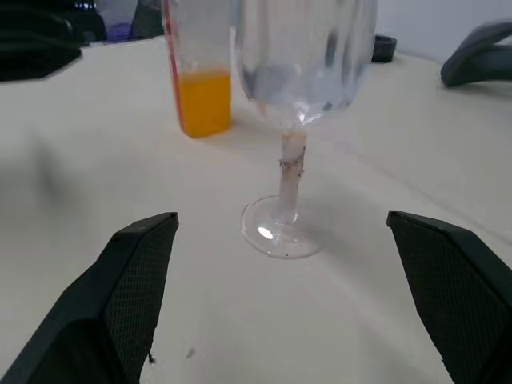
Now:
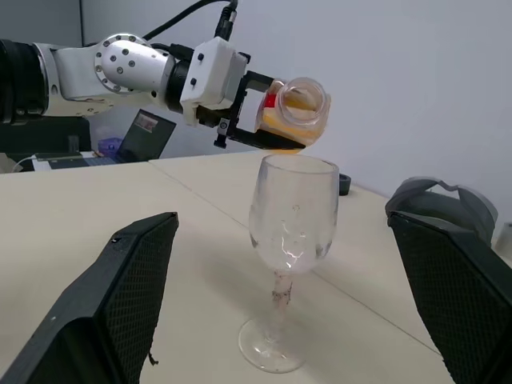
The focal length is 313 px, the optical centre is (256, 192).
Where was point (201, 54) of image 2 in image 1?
out of view
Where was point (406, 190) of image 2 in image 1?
[473, 42]
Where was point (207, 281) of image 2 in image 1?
[210, 161]
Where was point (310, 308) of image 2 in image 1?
[334, 187]
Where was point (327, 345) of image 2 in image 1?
[352, 227]
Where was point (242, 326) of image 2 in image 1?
[247, 208]
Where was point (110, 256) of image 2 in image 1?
on the gripper
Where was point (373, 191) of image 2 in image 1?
[424, 57]
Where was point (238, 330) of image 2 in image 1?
[242, 213]
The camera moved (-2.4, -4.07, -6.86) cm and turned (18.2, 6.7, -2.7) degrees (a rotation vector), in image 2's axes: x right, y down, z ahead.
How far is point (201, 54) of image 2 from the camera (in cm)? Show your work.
Same point in image 1: out of view, so can't triangulate
Estimated depth ≈ 23.3 cm
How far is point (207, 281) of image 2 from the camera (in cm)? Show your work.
Same point in image 1: (210, 161)
Lens distortion: small
With the camera's turn undone = (210, 161) rotated by (-18.2, -6.7, 2.7) degrees = (169, 259)
Shift in x = 169 - 207 = -38 px
Pixels from centre = 169 - 256 = -87 px
Depth = (focal length * move right - pixels from centre * move ahead) / shift = (313 * (-2.4) - (-87) * (-6.86)) / (-38) = (-751.2 - 596.82) / (-38) = -1348.02 / (-38) = 35.5 cm
